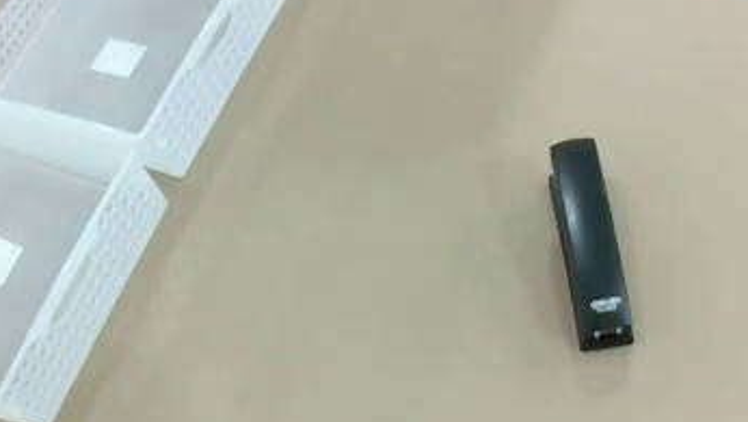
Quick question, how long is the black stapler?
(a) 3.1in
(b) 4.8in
b
